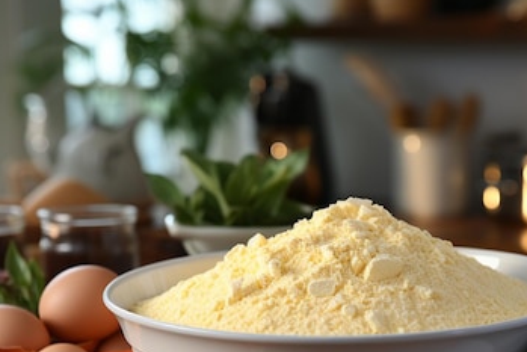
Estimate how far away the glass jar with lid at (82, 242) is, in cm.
124.8
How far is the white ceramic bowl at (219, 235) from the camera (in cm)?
118.4
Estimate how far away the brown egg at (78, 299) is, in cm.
102.6
